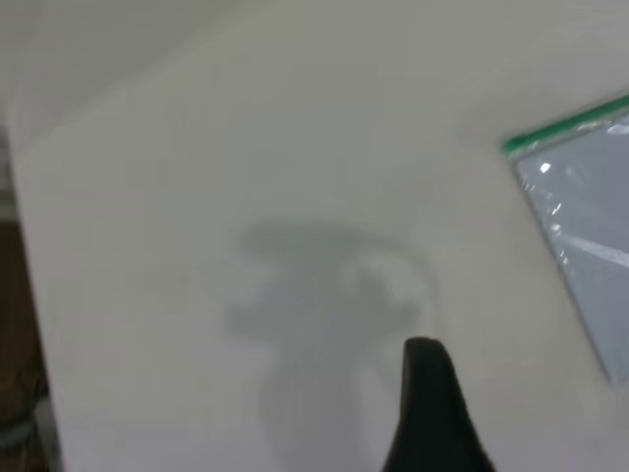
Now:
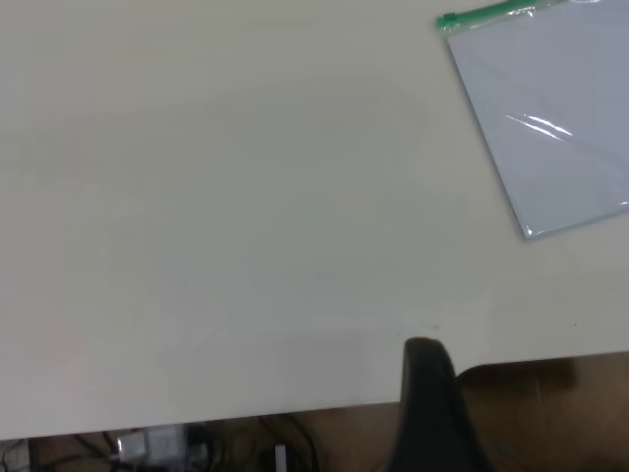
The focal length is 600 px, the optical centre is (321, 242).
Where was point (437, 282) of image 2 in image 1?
[523, 436]
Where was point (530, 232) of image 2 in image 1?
[616, 378]
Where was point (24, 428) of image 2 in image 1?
out of view
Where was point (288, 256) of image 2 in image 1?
[367, 418]
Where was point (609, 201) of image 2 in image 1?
out of view
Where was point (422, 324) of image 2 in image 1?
out of view
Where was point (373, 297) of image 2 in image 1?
hidden
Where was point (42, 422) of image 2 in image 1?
out of view
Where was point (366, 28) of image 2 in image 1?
[425, 158]
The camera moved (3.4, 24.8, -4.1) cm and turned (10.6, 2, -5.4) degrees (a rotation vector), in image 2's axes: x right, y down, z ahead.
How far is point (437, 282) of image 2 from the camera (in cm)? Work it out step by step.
Match in image 1: (523, 436)
Lens distortion: small
With the camera's turn undone = (523, 436) rotated by (-10.6, -2, 5.4) degrees = (490, 584)
Shift in y = 584 - 282 = 302 px
Pixels from centre = 584 - 242 = 342 px
Depth = (focal length · move down - pixels from centre · move ahead) / shift = (600 · 24.8 - 342 · (-4.1)) / 302 = (14880 - (-1402.2)) / 302 = 16282.2 / 302 = 53.9 cm
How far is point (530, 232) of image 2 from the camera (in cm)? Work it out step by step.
Match in image 1: (616, 378)
Lens distortion: small
With the camera's turn undone = (616, 378) rotated by (-10.6, -2, 5.4) degrees = (589, 526)
Shift in y = 526 - 232 = 294 px
Pixels from centre = 526 - 242 = 284 px
Depth = (focal length · move down - pixels from centre · move ahead) / shift = (600 · 24.8 - 284 · (-4.1)) / 294 = (14880 - (-1164.4)) / 294 = 16044.4 / 294 = 54.6 cm
